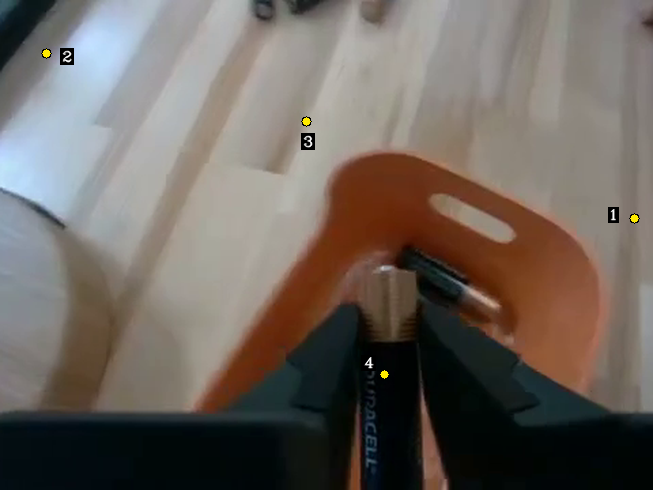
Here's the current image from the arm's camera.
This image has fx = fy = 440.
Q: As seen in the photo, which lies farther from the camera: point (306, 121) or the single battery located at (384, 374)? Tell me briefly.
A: Looks like point (306, 121).
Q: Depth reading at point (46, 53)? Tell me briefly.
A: 27.7 cm or so.
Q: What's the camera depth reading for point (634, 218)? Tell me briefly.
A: Depth: 21.0 cm.
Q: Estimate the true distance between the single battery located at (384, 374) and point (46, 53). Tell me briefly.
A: I get 29.6 cm.
